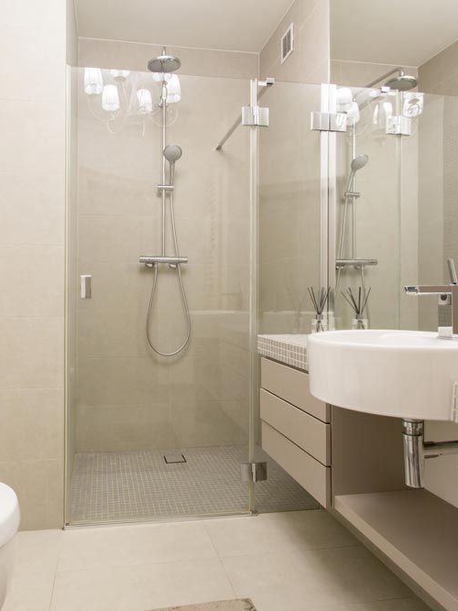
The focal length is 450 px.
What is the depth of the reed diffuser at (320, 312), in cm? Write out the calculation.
Endpoints: (318, 287), (322, 331)
Physical size ≈ 19.3 cm
Size in the image = √((322 − 318)² + (331 − 287)²) = 44 px
Depth = focal length × physical size ÷ size in the image = 450 × 19.3 ÷ 44 = 197.4 cm
